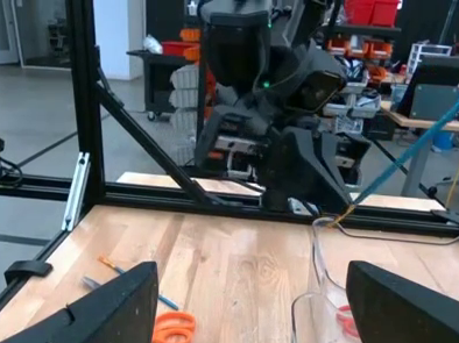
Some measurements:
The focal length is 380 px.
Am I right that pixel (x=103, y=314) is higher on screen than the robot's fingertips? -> No
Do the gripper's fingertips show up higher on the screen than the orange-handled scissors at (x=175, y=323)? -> Yes
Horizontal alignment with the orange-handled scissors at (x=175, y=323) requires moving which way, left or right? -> Left
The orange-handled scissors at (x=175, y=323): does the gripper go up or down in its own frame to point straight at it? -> Down
